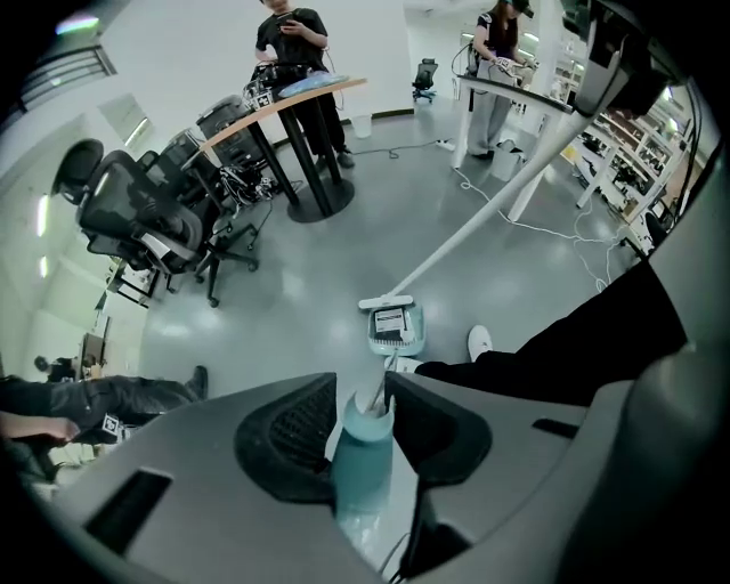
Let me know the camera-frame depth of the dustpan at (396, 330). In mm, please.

Approximately 752 mm.

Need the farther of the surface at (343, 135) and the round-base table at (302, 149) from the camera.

The surface at (343, 135).

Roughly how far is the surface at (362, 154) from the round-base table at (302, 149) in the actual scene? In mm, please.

Approximately 1098 mm.

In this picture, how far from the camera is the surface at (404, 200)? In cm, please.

Approximately 112.1 cm.

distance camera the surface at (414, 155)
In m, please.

Approximately 1.402 m.

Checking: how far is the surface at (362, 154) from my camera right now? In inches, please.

Approximately 61.0 in.

